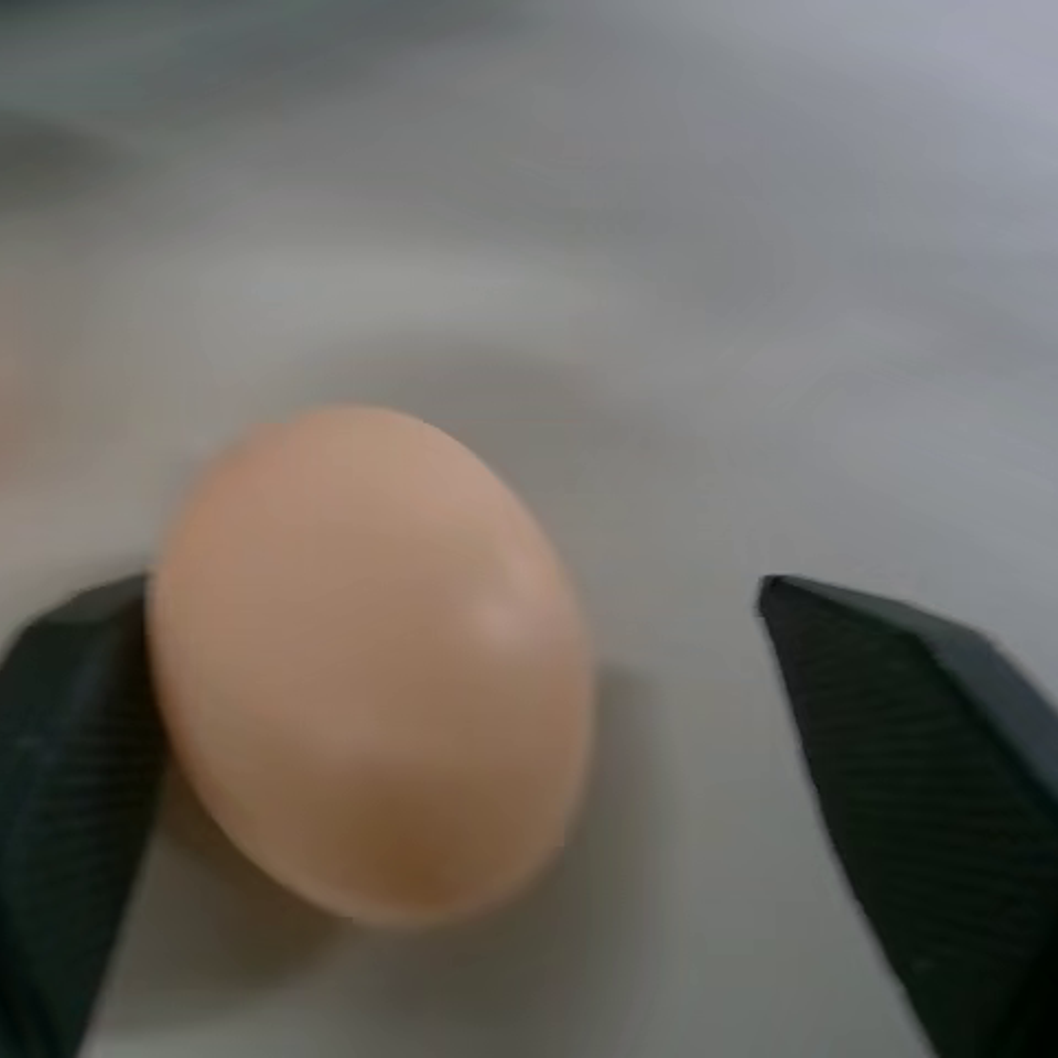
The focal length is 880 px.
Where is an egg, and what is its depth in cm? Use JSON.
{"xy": [371, 640], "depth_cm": 7.8}
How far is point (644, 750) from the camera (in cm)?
9.6
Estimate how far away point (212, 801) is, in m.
0.079
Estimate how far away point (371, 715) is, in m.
0.075
